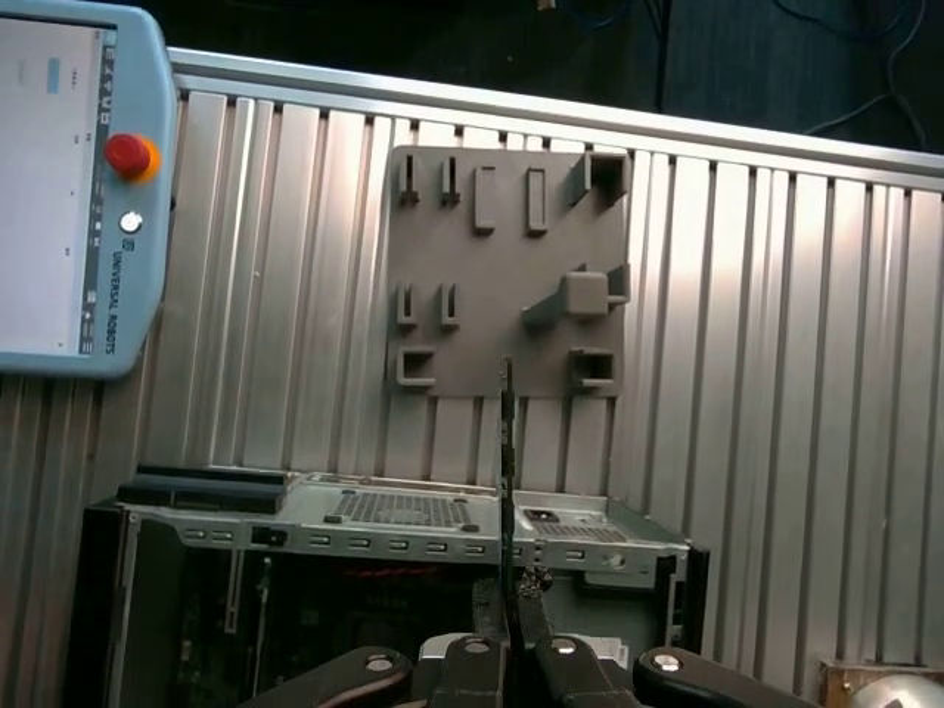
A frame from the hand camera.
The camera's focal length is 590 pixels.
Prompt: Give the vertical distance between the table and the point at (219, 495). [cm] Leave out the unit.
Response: 15

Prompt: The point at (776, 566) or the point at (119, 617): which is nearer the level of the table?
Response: point at (776, 566)

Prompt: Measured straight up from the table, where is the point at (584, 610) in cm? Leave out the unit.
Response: 15

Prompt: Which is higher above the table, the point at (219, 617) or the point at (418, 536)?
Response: point at (418, 536)

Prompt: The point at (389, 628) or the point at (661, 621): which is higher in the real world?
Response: point at (661, 621)

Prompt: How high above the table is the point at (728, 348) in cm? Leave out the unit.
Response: 0

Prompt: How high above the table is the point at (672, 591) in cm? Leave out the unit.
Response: 16

